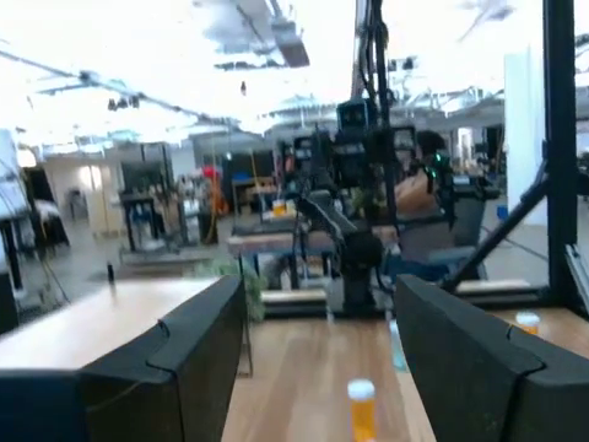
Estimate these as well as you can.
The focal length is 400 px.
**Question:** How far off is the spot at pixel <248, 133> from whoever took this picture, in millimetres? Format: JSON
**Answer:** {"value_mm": 4577}

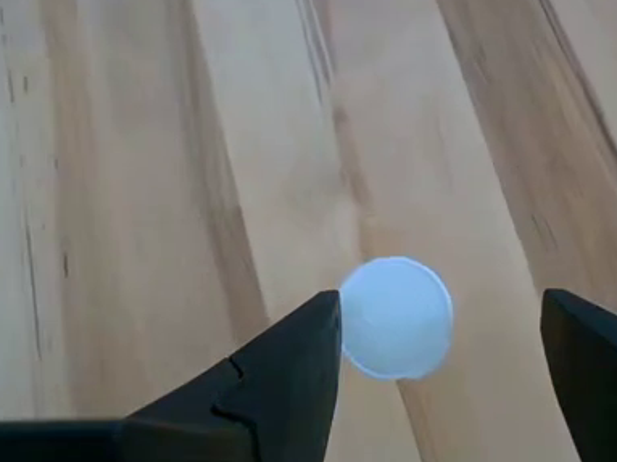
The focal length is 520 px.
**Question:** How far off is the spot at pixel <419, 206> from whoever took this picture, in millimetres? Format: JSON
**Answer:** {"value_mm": 174}

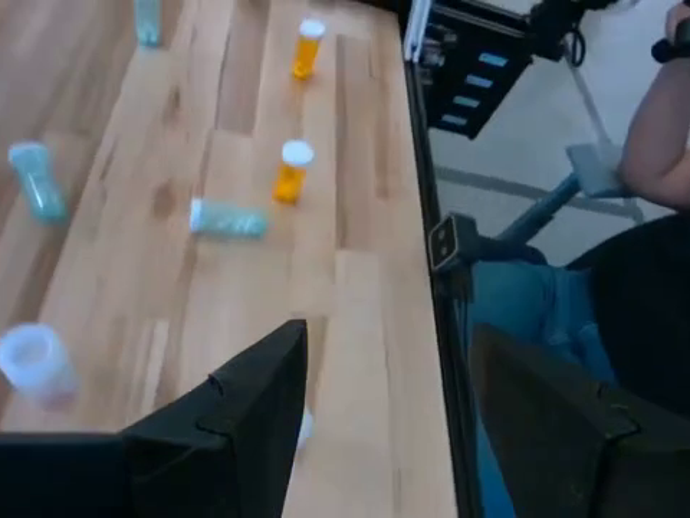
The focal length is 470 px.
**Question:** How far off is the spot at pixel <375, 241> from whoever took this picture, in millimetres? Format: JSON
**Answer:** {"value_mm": 459}

